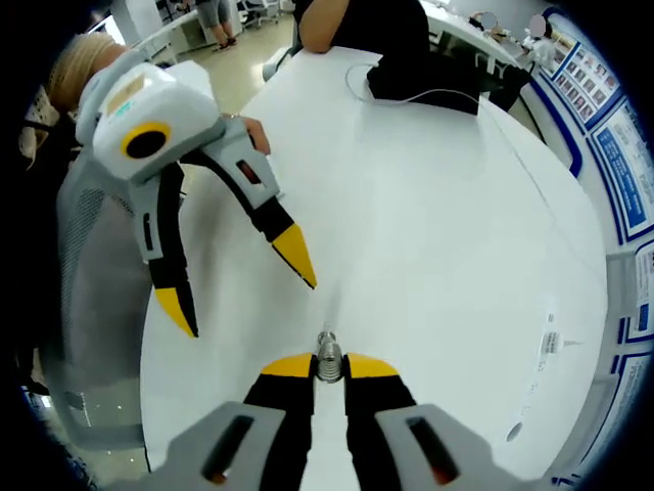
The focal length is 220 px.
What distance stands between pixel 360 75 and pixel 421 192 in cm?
26.8

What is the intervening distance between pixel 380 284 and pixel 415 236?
0.067 metres

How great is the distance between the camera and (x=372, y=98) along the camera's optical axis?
10.95 inches

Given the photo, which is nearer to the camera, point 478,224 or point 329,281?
point 329,281

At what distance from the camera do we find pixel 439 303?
0.209m

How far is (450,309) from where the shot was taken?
8.17 inches

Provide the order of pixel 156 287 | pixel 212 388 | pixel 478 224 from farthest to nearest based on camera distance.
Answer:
pixel 478 224, pixel 212 388, pixel 156 287

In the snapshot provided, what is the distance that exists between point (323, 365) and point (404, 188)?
0.212 metres

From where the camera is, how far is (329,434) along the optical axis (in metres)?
0.171

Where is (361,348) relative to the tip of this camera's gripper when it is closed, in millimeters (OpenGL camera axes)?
(25, -32, -70)

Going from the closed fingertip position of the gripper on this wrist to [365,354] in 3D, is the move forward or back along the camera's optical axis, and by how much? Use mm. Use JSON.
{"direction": "forward", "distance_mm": 69}

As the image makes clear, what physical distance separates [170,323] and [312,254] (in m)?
0.187

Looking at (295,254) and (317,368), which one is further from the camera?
(295,254)

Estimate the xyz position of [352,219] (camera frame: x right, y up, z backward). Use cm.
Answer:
(2.2, 3.5, -22.5)

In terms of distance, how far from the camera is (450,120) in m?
0.280

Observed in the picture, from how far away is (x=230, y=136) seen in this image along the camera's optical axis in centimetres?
12.0

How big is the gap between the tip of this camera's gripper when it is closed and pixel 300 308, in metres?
0.084

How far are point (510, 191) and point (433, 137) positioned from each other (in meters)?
0.159

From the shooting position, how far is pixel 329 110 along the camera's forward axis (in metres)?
0.264

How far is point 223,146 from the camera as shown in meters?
0.120

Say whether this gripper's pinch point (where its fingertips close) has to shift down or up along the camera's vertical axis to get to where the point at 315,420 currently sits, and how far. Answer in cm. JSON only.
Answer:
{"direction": "down", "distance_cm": 11.4}

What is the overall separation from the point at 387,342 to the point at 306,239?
5.24 inches

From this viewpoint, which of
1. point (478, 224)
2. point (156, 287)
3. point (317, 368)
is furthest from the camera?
point (478, 224)

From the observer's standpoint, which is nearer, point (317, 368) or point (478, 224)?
point (317, 368)

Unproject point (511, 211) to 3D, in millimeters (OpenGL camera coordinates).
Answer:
(281, 65, -244)

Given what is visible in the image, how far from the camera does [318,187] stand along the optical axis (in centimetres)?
23.2

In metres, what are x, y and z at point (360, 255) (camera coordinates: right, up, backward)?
(0.029, -0.002, -0.217)
